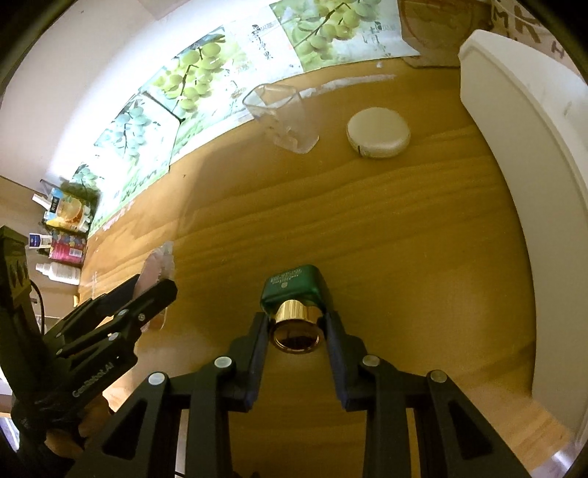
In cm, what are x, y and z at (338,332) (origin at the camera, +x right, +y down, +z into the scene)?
(1.8, 3.1, 9.3)

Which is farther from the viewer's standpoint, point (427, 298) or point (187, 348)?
point (187, 348)

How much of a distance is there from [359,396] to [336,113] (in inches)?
8.87

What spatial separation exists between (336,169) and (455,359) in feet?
0.564

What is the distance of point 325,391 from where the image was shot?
14.5 cm

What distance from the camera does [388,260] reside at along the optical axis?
148mm

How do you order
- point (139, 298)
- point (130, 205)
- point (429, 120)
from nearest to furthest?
point (139, 298)
point (429, 120)
point (130, 205)

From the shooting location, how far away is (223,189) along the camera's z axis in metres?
0.214

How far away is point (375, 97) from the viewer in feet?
0.576

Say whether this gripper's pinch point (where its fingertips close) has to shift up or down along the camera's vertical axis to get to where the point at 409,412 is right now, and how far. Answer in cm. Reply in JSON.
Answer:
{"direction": "down", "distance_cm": 7.0}

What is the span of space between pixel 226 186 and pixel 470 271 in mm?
227

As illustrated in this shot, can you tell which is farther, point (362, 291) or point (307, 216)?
point (307, 216)

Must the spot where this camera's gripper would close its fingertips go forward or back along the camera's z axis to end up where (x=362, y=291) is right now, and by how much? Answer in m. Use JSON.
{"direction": "forward", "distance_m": 0.022}

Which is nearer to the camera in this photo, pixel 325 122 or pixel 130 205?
pixel 325 122

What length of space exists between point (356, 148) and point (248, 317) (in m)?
0.162

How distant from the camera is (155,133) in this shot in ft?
0.947

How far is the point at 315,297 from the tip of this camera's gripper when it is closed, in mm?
24

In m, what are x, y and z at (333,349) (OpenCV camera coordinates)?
(0.015, 0.036, 0.086)

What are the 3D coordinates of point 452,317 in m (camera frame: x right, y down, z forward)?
(0.105, 0.039, 0.125)

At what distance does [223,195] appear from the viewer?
212 mm

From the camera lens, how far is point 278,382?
0.157 meters

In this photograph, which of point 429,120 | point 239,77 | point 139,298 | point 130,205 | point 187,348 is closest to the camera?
point 139,298

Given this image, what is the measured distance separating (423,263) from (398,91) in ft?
0.588

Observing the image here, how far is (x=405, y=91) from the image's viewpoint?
0.543ft

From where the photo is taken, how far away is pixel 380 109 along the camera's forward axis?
6.04 inches

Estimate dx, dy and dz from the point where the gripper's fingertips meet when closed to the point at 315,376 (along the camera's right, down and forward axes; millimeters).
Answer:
(12, 48, 20)

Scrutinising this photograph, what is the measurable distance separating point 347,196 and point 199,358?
0.195 m
